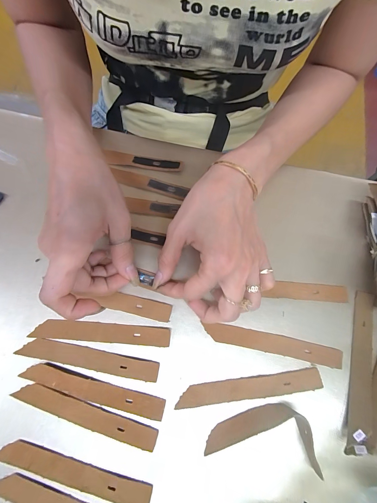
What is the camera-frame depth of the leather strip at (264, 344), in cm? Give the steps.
Edges: (204, 328), (342, 360)
Real size across the line of sight ≈ 12.9 cm
Apparent size = sqrt((342 - 204)^2 + (360 - 328)^2) = 142 px
Focal length ≈ 250 px
Distance from the camera = focal length * real size / apparent size = 250 * 12.9 / 142 = 22.7 cm
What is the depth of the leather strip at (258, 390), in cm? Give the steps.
Edges: (179, 398), (320, 378)
Real size across the line of sight ≈ 12.4 cm
Apparent size = sqrt((320 - 179)^2 + (398 - 378)^2) = 142 px
Distance from the camera = focal length * real size / apparent size = 250 * 12.4 / 142 = 21.8 cm
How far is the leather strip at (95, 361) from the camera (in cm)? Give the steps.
Edges: (25, 345), (158, 373)
Real size across the line of sight ≈ 12.0 cm
Apparent size = sqrt((158 - 25)^2 + (373 - 345)^2) = 136 px
Distance from the camera = focal length * real size / apparent size = 250 * 12.0 / 136 = 22.1 cm
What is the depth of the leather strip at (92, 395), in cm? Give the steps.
Edges: (25, 369), (163, 412)
Real size across the line of sight ≈ 12.2 cm
Apparent size = sqrt((163 - 25)^2 + (412 - 369)^2) = 145 px
Distance from the camera = focal length * real size / apparent size = 250 * 12.2 / 145 = 21.0 cm
